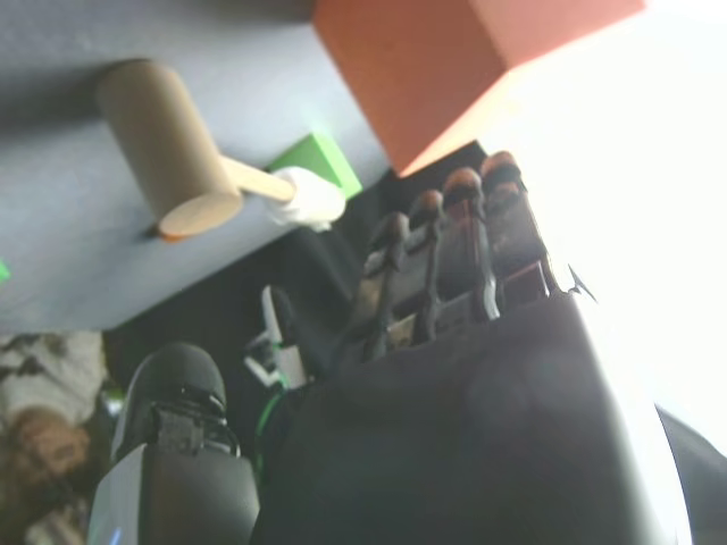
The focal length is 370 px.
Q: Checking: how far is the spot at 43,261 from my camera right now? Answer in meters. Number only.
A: 0.298
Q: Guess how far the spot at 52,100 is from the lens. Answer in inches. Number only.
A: 6.5
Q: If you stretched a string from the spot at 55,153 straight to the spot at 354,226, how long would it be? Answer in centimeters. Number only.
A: 72.9
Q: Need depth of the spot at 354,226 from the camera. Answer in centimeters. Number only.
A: 91.4
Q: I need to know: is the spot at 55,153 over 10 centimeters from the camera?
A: Yes
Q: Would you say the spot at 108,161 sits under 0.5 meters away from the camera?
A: Yes
